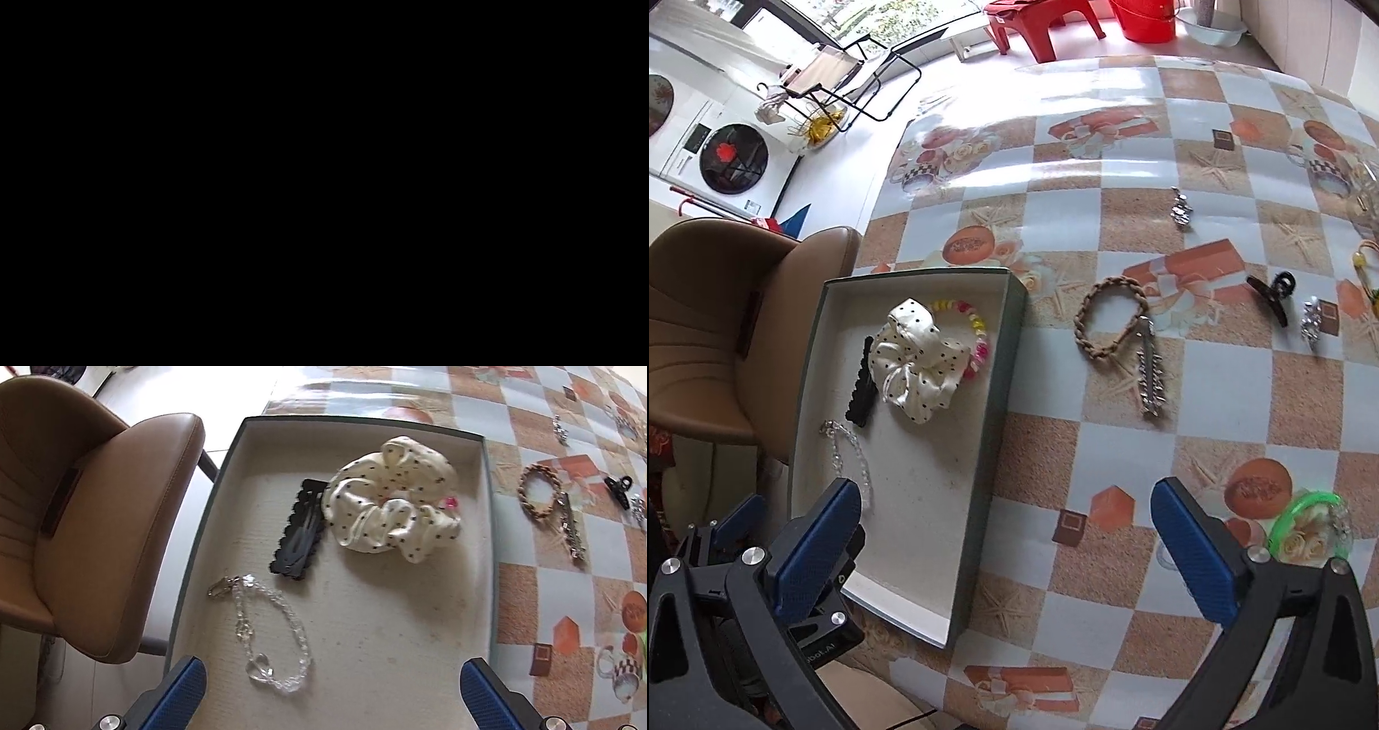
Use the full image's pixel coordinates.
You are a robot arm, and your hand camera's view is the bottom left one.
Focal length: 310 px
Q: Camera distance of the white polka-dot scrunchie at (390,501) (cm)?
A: about 20.1cm
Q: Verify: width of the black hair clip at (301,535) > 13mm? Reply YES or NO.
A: YES
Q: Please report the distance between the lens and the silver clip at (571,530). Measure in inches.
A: about 8.2in
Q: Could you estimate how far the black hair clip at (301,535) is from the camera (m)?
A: about 0.227m
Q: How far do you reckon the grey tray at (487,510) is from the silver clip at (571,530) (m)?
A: about 0.100m
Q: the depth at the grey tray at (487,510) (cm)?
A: about 20.1cm
